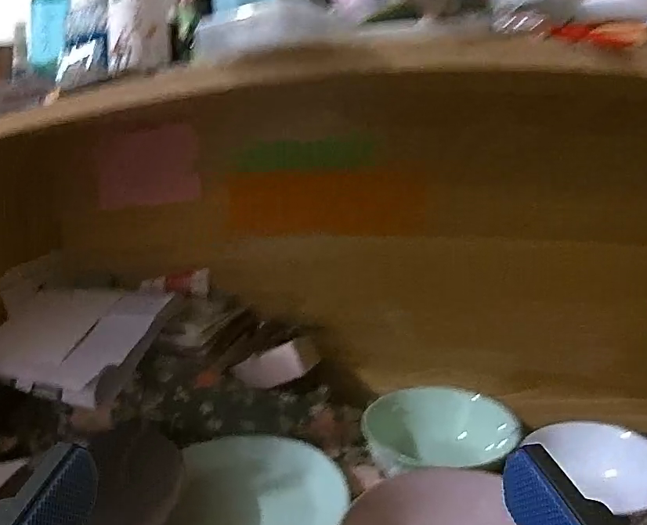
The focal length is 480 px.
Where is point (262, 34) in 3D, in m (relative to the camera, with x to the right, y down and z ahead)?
(-0.027, -0.107, 0.207)

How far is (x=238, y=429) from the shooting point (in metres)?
0.428

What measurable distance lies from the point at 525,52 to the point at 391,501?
0.297 metres

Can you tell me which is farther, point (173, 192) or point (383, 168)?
point (173, 192)

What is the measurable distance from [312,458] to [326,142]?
0.970 ft

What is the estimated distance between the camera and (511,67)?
0.200 metres

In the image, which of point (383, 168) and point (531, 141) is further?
point (383, 168)

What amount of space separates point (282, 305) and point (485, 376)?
22.8 centimetres

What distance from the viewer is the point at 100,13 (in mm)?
306

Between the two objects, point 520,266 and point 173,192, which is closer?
point 520,266

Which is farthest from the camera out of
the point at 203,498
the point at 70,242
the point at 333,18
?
the point at 70,242

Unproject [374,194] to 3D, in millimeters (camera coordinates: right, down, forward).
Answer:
(49, -65, 458)

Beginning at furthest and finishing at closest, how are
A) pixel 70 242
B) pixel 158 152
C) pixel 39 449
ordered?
pixel 70 242
pixel 158 152
pixel 39 449

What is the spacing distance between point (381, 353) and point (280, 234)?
16.2 cm

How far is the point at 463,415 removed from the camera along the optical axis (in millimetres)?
454

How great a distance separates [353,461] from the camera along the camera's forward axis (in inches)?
16.90

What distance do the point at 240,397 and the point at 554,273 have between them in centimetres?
31.6

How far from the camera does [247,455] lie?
0.422 metres

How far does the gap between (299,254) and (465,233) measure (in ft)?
0.553

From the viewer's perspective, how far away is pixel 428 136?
1.405 ft

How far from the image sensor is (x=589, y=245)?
15.95 inches

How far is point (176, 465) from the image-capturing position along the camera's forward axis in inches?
13.49

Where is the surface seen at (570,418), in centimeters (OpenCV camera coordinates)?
(26.5, 15.8, 44.5)
